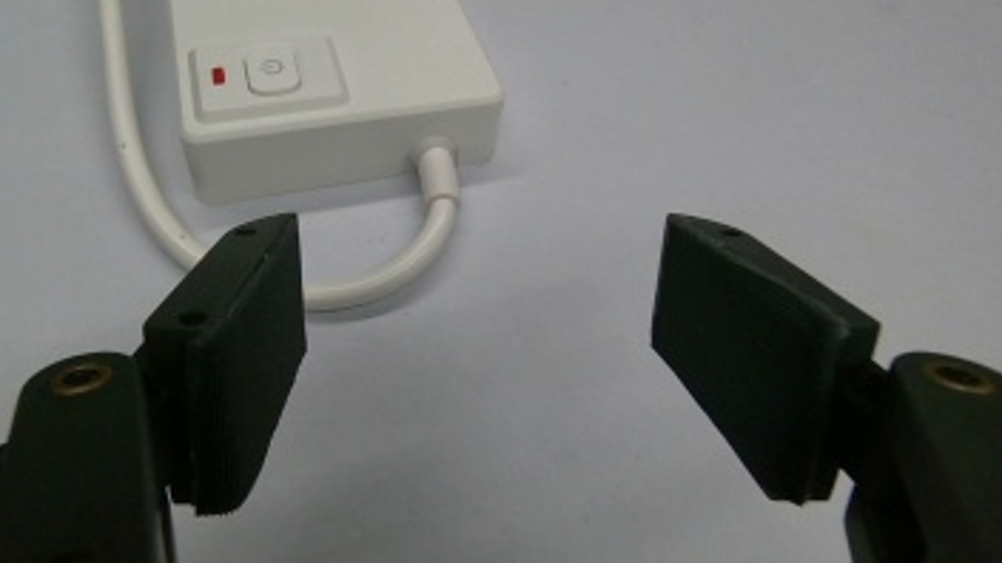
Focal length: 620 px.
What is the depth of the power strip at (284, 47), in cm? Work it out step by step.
Actual span ≈ 8.3 cm
Opposite edges: (177, 58), (472, 29)
Apparent span = √((472 − 177)² + (58 − 29)²) = 296 px
Distance from the camera = focal length × actual span / apparent span = 620 × 8.3 / 296 = 17.4 cm
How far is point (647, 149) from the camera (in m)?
0.20
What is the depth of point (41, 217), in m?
0.16
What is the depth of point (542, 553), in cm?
12.8
